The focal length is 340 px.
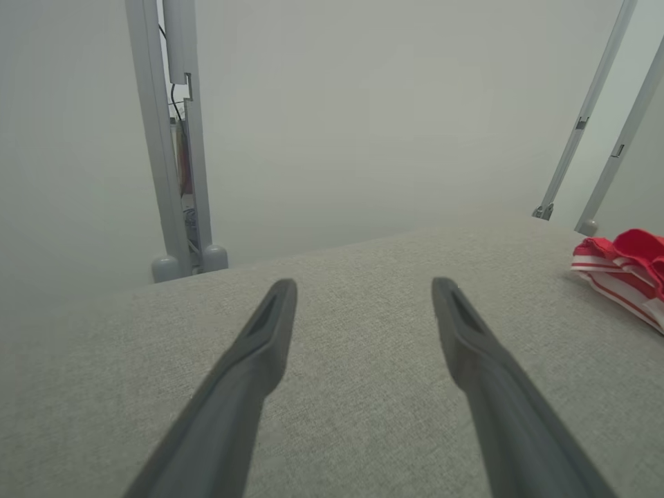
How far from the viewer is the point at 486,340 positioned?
75 millimetres

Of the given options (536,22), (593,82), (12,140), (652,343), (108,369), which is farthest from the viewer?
(593,82)

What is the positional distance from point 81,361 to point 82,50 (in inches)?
14.94

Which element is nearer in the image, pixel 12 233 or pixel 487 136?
pixel 12 233

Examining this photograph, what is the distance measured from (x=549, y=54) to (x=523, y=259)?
0.65m

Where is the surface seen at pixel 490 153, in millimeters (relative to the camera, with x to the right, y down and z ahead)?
(396, -241, 815)

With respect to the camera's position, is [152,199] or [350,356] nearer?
[350,356]

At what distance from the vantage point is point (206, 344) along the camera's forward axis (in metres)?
0.23

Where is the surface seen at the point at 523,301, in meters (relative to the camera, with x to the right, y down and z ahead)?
(0.178, 0.048, 0.296)

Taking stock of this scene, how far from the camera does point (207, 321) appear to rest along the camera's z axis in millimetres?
258

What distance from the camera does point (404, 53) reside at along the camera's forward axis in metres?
0.60

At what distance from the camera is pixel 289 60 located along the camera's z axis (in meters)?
0.53

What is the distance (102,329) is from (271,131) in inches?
16.11

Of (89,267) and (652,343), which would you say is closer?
(652,343)

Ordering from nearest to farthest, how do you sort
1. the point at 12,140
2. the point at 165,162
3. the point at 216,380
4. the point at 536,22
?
the point at 216,380, the point at 12,140, the point at 165,162, the point at 536,22

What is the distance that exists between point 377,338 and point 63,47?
0.47 meters

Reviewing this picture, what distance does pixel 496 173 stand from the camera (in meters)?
0.86

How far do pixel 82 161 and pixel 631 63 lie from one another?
118.5 cm

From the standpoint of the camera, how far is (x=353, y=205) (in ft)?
2.34

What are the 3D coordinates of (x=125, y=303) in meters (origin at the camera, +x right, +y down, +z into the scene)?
(-0.163, 0.043, 0.282)

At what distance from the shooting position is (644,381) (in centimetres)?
21.5

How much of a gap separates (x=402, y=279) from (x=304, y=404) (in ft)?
0.54

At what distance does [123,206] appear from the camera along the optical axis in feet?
1.69
